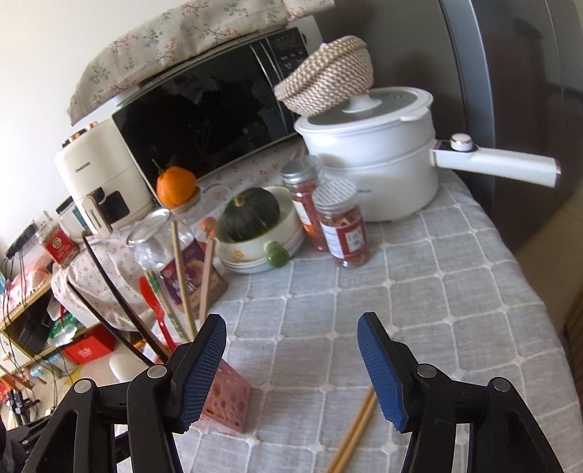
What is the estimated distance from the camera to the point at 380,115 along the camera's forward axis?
33.5 cm

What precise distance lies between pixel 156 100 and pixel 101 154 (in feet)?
0.72

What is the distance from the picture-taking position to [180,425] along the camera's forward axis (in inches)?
2.39

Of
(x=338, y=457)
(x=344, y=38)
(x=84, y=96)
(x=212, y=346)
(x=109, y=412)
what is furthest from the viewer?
(x=84, y=96)

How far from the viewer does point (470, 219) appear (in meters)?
0.36

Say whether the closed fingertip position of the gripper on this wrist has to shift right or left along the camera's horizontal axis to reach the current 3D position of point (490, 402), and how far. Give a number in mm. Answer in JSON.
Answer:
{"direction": "right", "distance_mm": 60}

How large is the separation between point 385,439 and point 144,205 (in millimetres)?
721

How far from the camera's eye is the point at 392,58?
483mm

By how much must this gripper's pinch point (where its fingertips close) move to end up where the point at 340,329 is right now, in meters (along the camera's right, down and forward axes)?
(0.058, 0.070, 0.191)

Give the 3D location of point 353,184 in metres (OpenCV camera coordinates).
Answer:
(0.078, -0.077, 0.334)

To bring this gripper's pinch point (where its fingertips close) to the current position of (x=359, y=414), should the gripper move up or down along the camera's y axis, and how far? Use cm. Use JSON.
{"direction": "down", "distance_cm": 13.3}

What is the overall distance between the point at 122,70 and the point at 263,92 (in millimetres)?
312

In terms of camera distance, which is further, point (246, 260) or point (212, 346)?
point (246, 260)

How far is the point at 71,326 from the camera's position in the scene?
0.64 meters

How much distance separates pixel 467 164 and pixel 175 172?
492mm

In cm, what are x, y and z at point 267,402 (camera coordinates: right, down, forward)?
(-3.0, 18.3, 27.2)

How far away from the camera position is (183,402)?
6.6 cm

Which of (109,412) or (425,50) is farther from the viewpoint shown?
(425,50)

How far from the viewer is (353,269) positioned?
1.270 feet

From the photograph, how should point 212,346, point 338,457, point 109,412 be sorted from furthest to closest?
point 338,457 → point 212,346 → point 109,412

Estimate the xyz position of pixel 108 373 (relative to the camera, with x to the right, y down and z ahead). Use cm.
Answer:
(-71.8, 50.0, 76.9)

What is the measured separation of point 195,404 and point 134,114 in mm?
587

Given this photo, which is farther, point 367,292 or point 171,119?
point 171,119

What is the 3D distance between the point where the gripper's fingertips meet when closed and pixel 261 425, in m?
0.21

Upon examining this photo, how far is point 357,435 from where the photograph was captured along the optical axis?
0.21 meters

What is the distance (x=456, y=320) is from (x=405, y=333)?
0.06 metres

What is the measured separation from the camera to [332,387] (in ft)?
0.86
